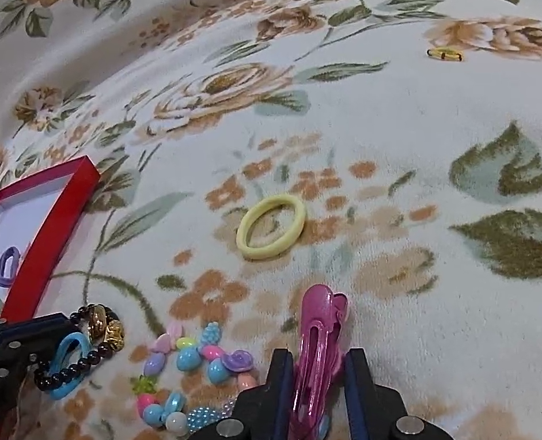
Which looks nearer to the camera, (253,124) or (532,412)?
(532,412)

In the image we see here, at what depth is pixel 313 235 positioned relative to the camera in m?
0.167

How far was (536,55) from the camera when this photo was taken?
21.3 centimetres

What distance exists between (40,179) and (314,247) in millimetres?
333

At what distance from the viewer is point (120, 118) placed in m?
0.382

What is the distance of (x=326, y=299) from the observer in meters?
0.126

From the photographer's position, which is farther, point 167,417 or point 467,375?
point 167,417

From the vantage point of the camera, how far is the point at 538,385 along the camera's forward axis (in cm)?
8.0

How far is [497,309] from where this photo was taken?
0.347 feet

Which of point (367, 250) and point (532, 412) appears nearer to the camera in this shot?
point (532, 412)

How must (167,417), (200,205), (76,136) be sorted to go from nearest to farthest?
1. (167,417)
2. (200,205)
3. (76,136)

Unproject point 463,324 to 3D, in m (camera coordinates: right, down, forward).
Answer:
(0.068, 0.036, 0.108)

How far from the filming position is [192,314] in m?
0.164

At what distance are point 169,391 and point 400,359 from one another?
9.5 centimetres

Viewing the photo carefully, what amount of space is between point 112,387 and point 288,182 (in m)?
0.144

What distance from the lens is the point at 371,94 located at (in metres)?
0.232

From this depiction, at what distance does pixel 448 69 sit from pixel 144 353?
27.3 cm

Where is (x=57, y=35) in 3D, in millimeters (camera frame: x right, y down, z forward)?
(-361, -317, 455)

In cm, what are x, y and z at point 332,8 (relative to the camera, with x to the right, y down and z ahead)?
(6.7, -26.6, 38.1)

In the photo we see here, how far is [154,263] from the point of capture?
0.202 meters

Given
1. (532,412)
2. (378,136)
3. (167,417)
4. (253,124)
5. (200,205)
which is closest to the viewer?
(532,412)

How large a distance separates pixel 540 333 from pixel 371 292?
0.068 metres

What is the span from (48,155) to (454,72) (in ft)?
1.668
